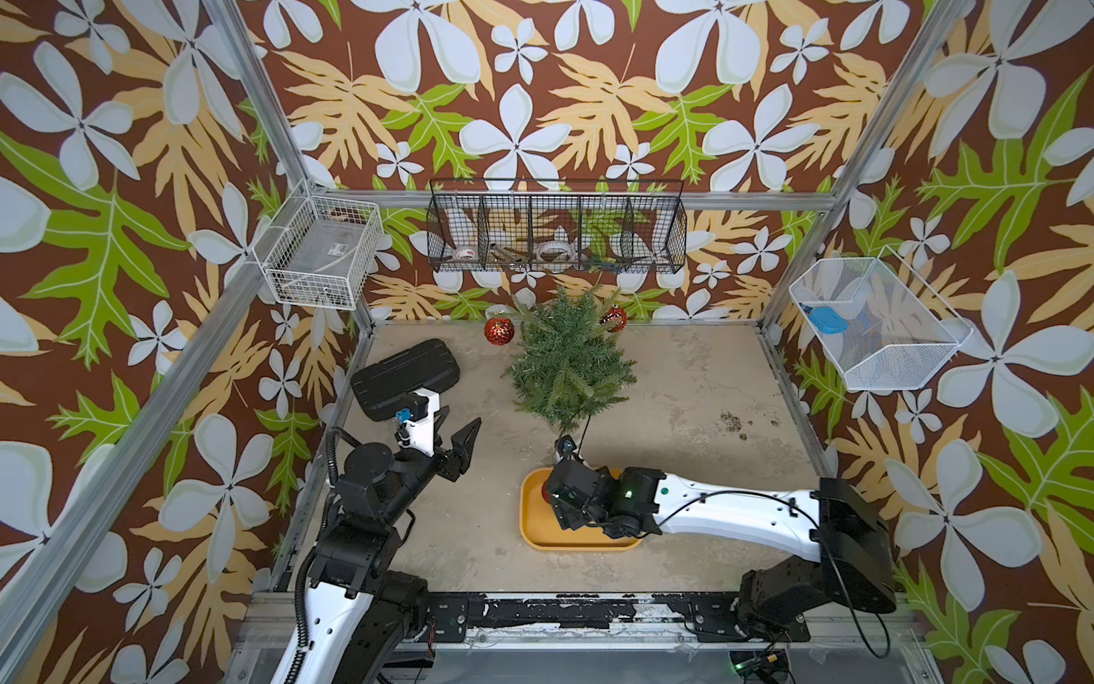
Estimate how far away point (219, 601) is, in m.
0.701
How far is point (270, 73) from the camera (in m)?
0.774
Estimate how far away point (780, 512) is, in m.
0.461
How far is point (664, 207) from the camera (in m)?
0.941
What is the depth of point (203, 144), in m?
0.667
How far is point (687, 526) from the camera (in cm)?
51.7
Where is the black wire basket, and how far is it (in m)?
(482, 224), 0.981 m
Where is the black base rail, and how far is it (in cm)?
(474, 615), 76.5 cm
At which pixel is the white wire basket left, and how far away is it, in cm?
(317, 252), 87.2 cm
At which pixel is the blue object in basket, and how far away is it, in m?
(829, 320), 0.870 m
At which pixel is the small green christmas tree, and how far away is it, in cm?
(567, 366), 77.3 cm
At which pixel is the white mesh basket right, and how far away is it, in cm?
(897, 336), 79.5 cm
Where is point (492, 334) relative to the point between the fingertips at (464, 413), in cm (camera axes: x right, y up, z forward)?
3.7, 13.5, 7.1
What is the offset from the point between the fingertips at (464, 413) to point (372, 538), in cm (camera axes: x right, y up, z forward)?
-7.9, -13.3, -17.6
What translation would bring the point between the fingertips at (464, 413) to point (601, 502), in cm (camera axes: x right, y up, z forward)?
21.4, -11.5, -9.6
